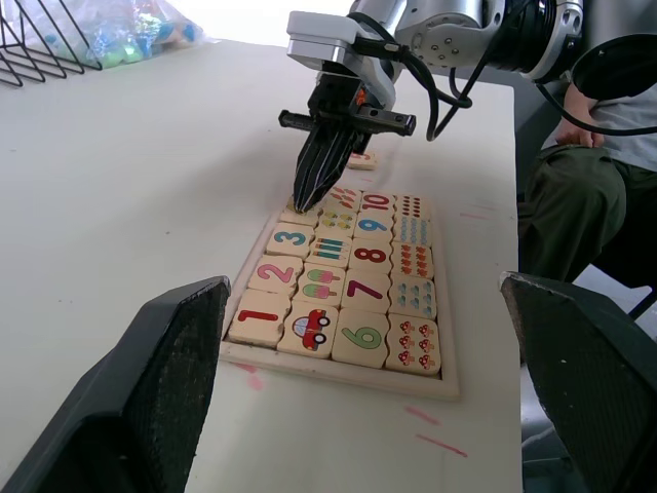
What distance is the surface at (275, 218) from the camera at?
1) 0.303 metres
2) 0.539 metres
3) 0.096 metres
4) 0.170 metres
1)
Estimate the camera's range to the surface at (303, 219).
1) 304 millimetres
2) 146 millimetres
1)
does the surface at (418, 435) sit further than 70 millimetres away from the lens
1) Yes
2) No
1)
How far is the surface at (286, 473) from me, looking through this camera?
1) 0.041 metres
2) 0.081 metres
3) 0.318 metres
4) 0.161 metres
4)
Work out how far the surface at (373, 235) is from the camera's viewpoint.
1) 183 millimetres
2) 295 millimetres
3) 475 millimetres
2)
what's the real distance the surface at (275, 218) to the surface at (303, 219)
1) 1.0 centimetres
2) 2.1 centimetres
2)
